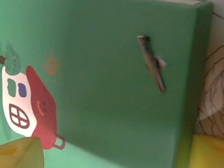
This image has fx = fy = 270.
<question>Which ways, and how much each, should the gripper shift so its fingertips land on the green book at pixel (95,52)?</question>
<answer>Left by 0.6 centimetres / up by 3.4 centimetres / forward by 0.4 centimetres.</answer>
